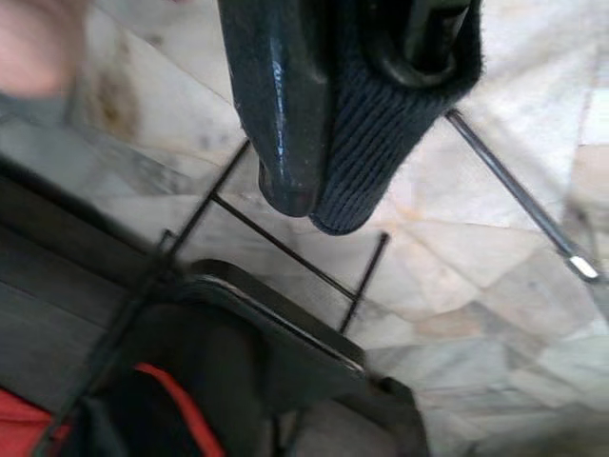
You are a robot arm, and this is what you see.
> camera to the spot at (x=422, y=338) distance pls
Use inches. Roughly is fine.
47 inches.
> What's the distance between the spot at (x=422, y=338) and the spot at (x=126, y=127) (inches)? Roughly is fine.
40 inches.
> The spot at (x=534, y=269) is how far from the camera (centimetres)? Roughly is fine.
96 centimetres.
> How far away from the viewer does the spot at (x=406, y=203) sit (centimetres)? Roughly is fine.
89 centimetres.
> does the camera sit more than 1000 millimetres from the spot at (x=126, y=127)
No.
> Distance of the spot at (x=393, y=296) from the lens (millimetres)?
1088 millimetres.
